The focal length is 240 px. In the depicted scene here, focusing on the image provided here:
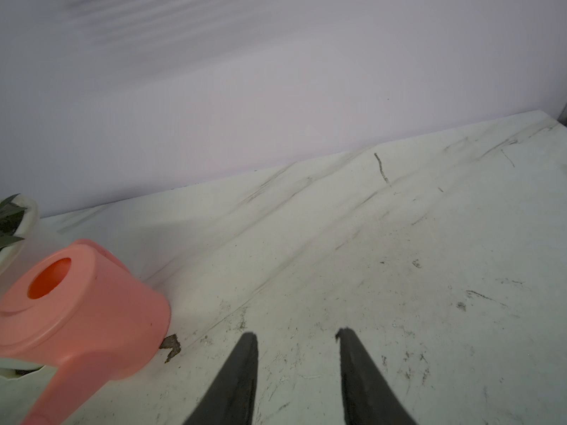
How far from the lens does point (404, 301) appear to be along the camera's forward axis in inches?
9.90

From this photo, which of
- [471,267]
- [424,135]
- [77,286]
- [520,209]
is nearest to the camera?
[77,286]

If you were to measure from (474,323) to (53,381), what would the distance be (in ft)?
1.21

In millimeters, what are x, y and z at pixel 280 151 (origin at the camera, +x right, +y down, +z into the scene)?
(-4, -102, 425)

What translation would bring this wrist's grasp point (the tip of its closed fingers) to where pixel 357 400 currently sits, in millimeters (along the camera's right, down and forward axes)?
(17, 2, -28)

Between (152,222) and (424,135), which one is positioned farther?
(152,222)

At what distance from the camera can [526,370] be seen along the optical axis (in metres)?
0.19

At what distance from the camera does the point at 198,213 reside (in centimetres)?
42.1

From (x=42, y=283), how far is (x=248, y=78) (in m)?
0.32

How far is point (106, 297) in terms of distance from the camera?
0.23 meters

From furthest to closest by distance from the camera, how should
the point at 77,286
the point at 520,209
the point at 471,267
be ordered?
the point at 520,209 > the point at 471,267 > the point at 77,286

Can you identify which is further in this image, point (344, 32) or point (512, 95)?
point (512, 95)

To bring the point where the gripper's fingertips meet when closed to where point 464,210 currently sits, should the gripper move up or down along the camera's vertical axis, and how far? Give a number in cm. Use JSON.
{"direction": "up", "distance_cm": 5.0}

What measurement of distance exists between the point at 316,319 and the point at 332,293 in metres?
0.03

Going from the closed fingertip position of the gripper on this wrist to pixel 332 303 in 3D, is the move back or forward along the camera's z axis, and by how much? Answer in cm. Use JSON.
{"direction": "forward", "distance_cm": 17.5}

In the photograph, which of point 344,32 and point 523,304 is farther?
point 344,32

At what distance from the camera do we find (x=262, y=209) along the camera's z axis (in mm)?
387

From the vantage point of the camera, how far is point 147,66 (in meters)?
0.34

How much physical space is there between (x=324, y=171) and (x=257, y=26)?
214 millimetres

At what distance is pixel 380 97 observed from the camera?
35.8 centimetres

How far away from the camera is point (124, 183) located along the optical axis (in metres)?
0.48

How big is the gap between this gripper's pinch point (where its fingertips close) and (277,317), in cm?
19.3

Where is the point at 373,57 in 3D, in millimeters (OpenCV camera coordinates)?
(125, -202, 320)

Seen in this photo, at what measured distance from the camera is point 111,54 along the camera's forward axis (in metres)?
0.33

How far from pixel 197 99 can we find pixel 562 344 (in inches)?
19.22

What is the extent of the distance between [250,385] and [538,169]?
0.43 metres

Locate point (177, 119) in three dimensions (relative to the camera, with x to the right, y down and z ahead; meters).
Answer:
(-0.170, -0.139, 0.388)
